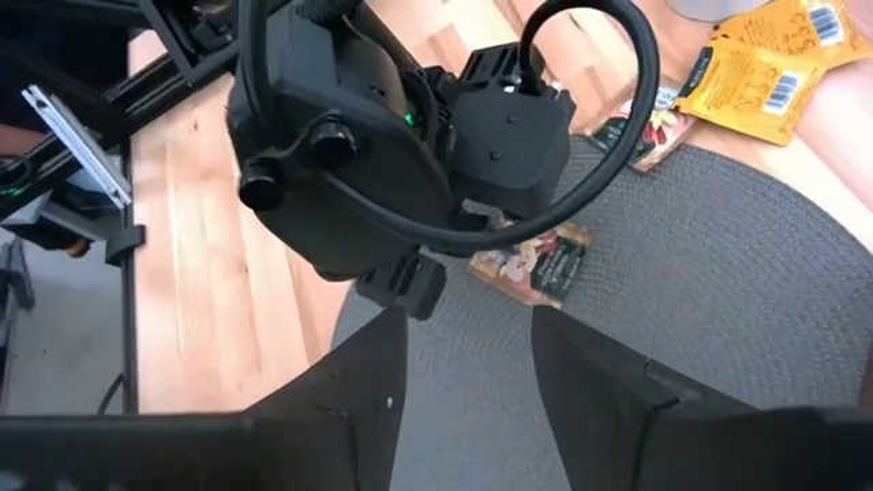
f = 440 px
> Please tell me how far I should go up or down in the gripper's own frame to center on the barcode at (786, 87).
Up: 5.3 centimetres
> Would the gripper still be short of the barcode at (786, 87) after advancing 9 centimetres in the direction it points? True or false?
True
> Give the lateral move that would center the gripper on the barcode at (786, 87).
Right: 22.3 centimetres
